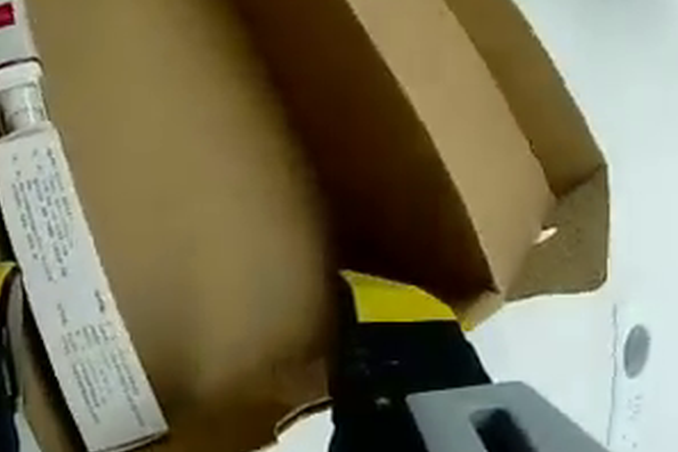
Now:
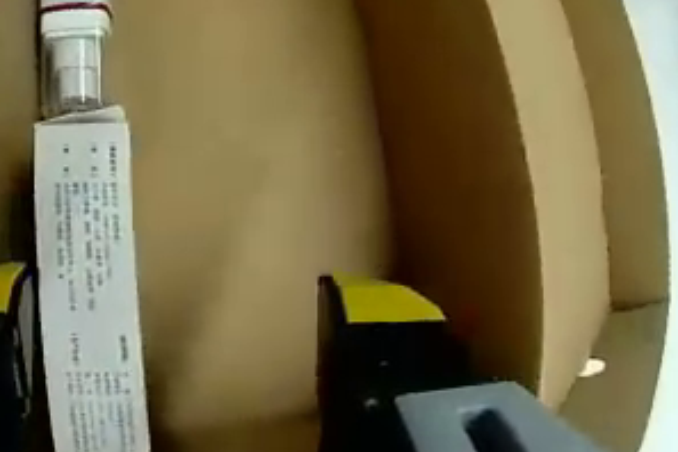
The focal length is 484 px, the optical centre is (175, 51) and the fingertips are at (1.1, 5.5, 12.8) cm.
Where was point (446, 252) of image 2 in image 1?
[371, 191]
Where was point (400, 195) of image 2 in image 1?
[314, 146]
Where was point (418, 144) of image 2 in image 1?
[318, 104]
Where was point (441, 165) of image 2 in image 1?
[339, 112]
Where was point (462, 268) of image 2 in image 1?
[390, 202]
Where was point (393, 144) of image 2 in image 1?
[300, 114]
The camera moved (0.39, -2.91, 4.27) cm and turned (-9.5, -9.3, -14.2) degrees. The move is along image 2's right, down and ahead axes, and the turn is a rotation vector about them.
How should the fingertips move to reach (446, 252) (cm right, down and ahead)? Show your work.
Same point in image 1: (371, 191)
Lens distortion: too large to triangulate
Depth by eye: about 14.4 cm
Right of the camera: about 9.8 cm
Down from the camera: about 7.3 cm
From the fingertips = (right, down, depth) - fingertips = (9.8, 7.3, 14.4) - (1.1, 5.5, 12.8) = (8.7, 1.8, 1.6) cm
Would the fingertips close on that exact spot? no
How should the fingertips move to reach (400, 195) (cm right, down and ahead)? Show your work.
Same point in image 1: (314, 146)
Lens distortion: too large to triangulate
Depth by eye: about 18.0 cm
Right of the camera: about 9.4 cm
Down from the camera: about 6.0 cm
From the fingertips = (right, down, depth) - fingertips = (9.4, 6.0, 18.0) - (1.1, 5.5, 12.8) = (8.3, 0.5, 5.2) cm
Would the fingertips close on that exact spot? no
